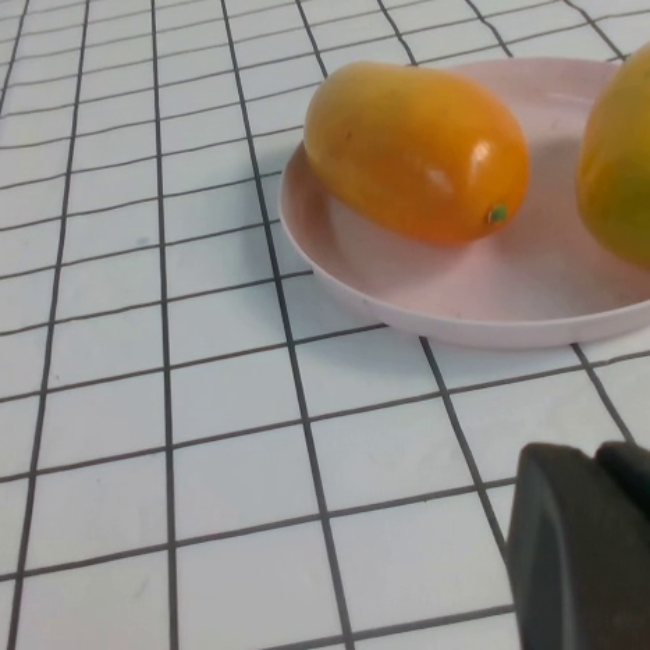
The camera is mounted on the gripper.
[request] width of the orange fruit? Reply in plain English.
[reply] 63 millimetres, roughly.
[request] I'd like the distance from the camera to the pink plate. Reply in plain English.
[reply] 307 millimetres, roughly.
